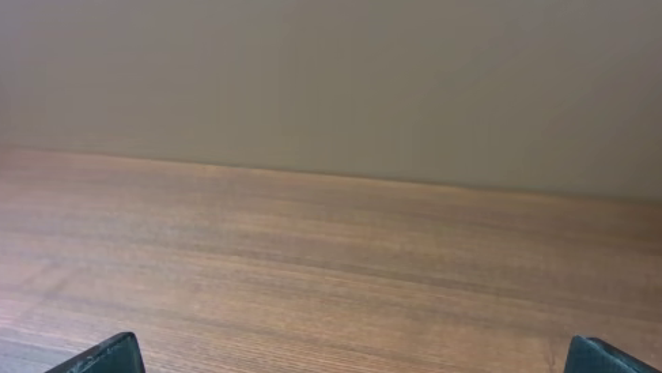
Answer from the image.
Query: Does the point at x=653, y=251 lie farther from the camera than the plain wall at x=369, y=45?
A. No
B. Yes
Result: A
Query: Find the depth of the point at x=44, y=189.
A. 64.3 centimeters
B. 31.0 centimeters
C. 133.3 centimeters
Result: A
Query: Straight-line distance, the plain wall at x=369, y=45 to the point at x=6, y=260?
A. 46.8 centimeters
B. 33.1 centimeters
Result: A
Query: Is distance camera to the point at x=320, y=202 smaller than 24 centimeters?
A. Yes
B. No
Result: B
